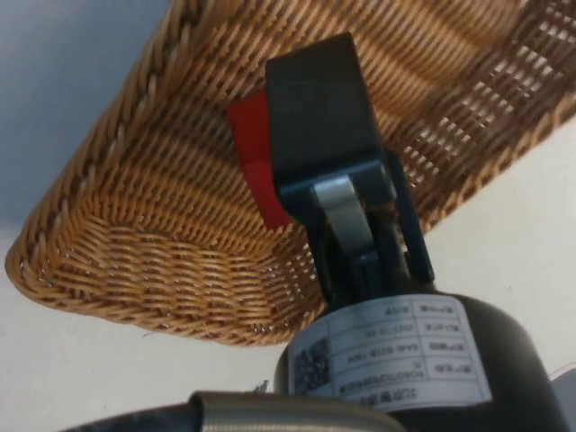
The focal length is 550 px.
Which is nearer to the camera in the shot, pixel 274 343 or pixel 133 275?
pixel 133 275

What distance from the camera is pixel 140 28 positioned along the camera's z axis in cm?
25.6

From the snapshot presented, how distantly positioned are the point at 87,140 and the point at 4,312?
8.75 inches

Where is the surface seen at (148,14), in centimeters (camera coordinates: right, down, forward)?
(-6.5, -9.6, 25.2)

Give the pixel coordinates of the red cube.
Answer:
(247, 143)

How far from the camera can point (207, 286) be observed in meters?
0.360

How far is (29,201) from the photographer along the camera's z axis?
12.54 inches

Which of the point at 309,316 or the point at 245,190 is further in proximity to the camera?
the point at 309,316

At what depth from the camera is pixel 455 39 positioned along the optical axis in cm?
28.3

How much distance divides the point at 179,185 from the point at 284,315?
11.7cm

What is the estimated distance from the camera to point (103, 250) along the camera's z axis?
1.048 feet

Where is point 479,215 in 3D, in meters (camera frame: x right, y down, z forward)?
(0.148, -0.008, 0.428)

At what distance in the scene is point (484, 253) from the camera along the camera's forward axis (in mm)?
471

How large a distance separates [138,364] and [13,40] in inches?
12.29

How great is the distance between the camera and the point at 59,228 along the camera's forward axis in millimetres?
258

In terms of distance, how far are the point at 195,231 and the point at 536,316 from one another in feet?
1.353

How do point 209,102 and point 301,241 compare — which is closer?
point 209,102

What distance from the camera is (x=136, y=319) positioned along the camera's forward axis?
0.322 m
